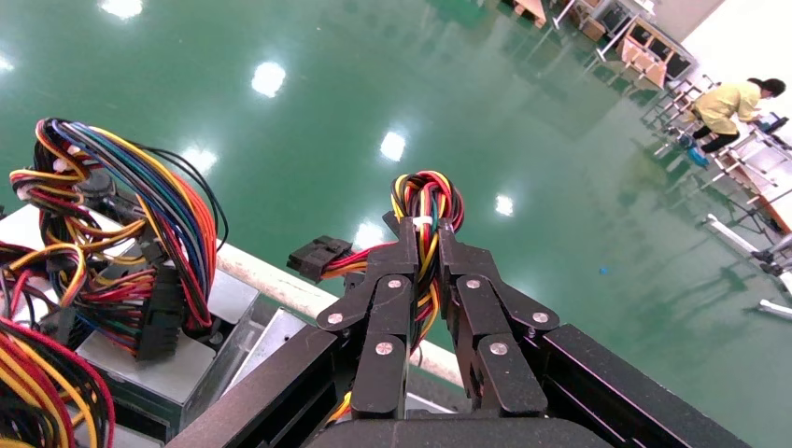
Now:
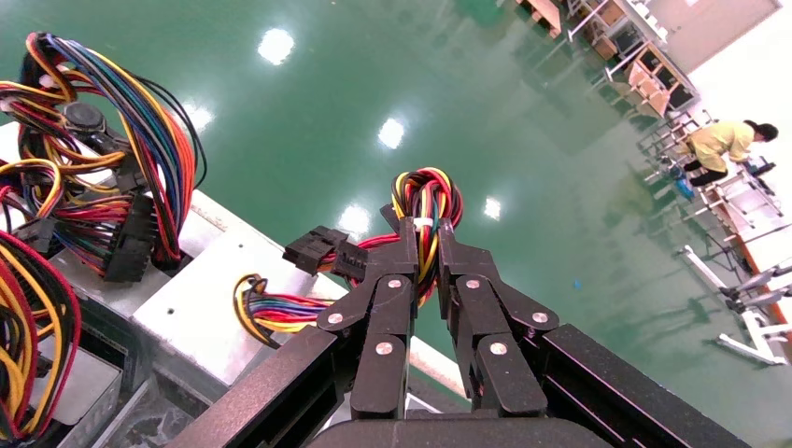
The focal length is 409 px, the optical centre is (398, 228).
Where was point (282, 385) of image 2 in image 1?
on the gripper
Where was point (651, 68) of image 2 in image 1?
[643, 42]
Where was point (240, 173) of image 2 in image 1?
[251, 207]
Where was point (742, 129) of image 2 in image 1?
[747, 88]
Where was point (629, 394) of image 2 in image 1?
on the gripper
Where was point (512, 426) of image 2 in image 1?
on the gripper
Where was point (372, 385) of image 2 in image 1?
on the gripper
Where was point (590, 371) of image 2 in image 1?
on the gripper
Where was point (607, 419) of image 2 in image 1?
on the gripper
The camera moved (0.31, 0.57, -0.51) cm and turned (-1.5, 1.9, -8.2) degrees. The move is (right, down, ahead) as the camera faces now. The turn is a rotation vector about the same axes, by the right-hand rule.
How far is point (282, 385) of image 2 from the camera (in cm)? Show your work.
In image 1: it moves with the camera, so can't triangulate
Depth by eye ≈ 8.0 cm
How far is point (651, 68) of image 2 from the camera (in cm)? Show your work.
In image 1: (643, 42)
Lens distortion: small
Without the rotation = (643, 42) rotated by (1.5, -1.9, 8.2) degrees = (652, 69)
Shift in x = 652 - 651 = 1 px, too small to triangulate
Depth by eye ≈ 535.0 cm
